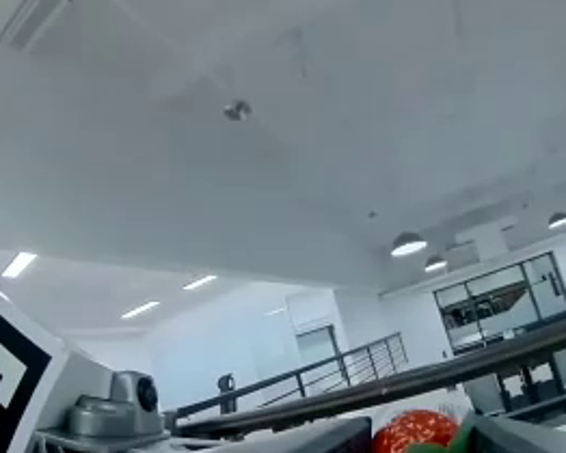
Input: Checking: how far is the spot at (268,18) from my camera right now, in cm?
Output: ~250.1 centimeters
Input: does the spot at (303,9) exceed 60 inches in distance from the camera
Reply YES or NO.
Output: YES
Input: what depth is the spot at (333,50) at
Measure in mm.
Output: ~2794 millimeters
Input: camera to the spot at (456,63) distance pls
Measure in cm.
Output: ~288.3 centimeters
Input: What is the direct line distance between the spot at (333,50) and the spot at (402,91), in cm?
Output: ~93.1 centimeters
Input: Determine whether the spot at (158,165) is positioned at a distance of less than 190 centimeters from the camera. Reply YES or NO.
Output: NO
